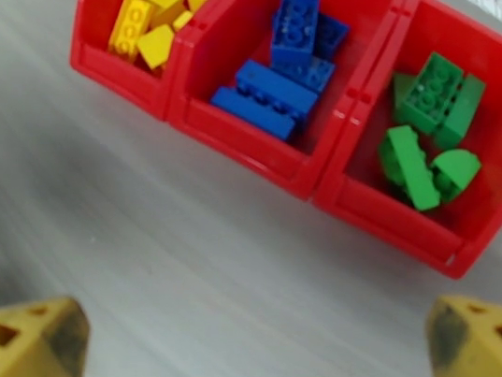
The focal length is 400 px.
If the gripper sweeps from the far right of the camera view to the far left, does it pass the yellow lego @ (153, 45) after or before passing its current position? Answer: after
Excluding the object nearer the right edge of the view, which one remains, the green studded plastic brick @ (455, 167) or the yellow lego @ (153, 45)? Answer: the yellow lego
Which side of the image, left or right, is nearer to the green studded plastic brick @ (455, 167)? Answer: right
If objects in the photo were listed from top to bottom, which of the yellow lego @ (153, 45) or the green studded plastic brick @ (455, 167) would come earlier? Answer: the yellow lego
